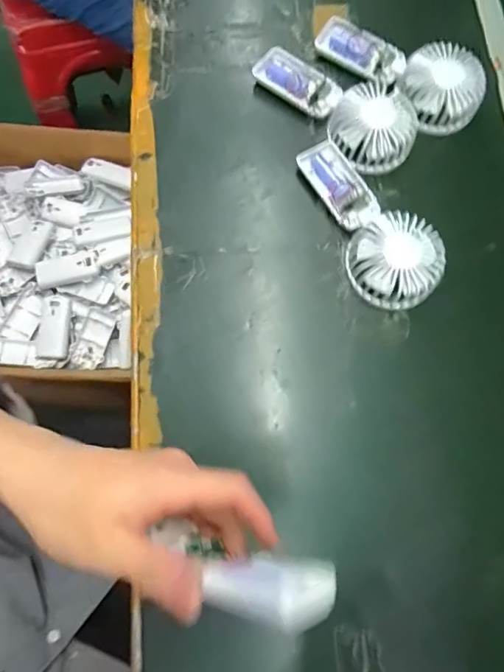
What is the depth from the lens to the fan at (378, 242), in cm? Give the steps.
Edge pixels: (326, 139), (410, 309)
Physical size across the line of sight ≈ 18.5 cm
Size in the image = √((410 − 326)² + (309 − 139)²) = 190 px
Focal length ≈ 420 px
Distance from the camera = focal length × physical size / size in the image = 420 × 18.5 / 190 = 40.9 cm
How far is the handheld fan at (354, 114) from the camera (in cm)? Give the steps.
Edge pixels: (274, 47), (405, 161)
Physical size across the line of sight ≈ 18.7 cm
Size in the image = √((405 − 274)² + (161 − 47)²) = 174 px
Distance from the camera = focal length × physical size / size in the image = 420 × 18.7 / 174 = 45.1 cm
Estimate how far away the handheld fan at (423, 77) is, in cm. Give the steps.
Edge pixels: (333, 16), (471, 120)
Physical size across the line of sight ≈ 19.1 cm
Size in the image = √((471 − 333)² + (120 − 16)²) = 173 px
Distance from the camera = focal length × physical size / size in the image = 420 × 19.1 / 173 = 46.4 cm
